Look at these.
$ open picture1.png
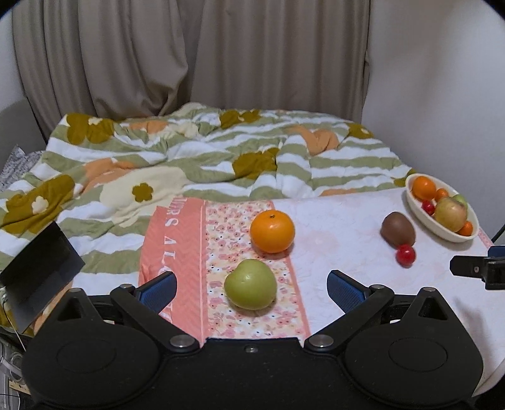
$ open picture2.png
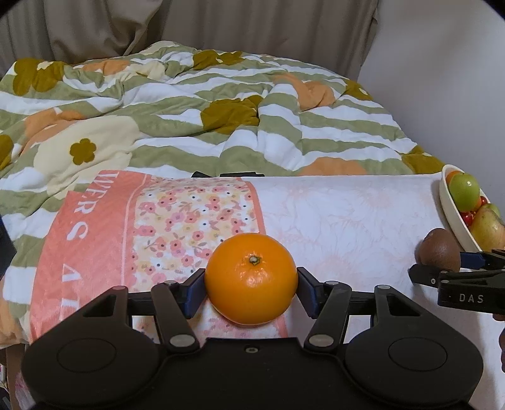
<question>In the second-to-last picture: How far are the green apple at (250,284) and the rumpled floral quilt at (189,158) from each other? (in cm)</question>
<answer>Just about 71.2 cm.</answer>
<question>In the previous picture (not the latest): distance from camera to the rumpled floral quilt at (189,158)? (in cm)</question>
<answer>Roughly 83.6 cm.</answer>
